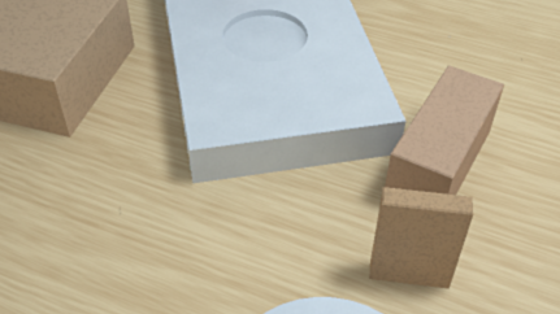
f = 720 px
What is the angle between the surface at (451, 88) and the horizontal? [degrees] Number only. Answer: 0
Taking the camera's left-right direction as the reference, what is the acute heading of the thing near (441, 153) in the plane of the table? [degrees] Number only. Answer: 60
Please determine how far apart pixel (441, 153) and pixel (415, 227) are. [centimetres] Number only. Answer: 6
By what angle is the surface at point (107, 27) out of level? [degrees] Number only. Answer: 89
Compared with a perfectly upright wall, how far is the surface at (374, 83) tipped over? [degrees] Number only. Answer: 90
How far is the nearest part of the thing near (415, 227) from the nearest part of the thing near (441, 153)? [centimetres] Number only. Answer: 3
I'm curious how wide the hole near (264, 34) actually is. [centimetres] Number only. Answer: 5
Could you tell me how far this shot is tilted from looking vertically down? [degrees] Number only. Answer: 43
